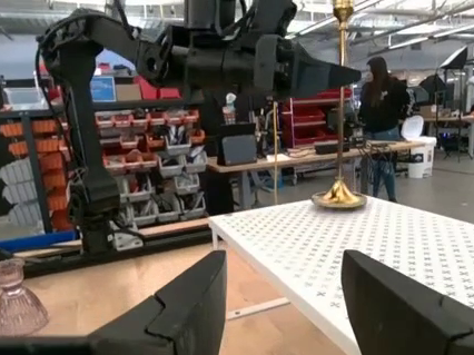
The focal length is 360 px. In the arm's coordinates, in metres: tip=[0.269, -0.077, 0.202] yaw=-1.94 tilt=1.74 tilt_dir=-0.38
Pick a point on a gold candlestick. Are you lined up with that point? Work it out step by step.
Gold candlestick: pixel (338, 198)
Going straight down, the gripper lands: below the picture
Error right in the picture ≈ 0.096 m
Error up in the picture ≈ 0.331 m
Picture right, in the arm's axes = (cos(yaw), sin(yaw)) = (cos(-1.94), sin(-1.94)) = (-0.361, -0.933)
Picture up, in the arm's axes = (-sin(yaw), cos(yaw)) = (0.933, -0.361)
Move = error right × picture right + error up × picture up = 0.096 × (-0.361, -0.933) + 0.331 × (0.933, -0.361) = (0.274, -0.209) m
Target = tip + move = (0.269, -0.077) + (0.274, -0.209) = (0.543, -0.286) m
Length of the move = √(0.274² + (-0.209)²) = 0.345 m
Lined up (within 0.02 m)? 0.345 ≥ 0.02, so no
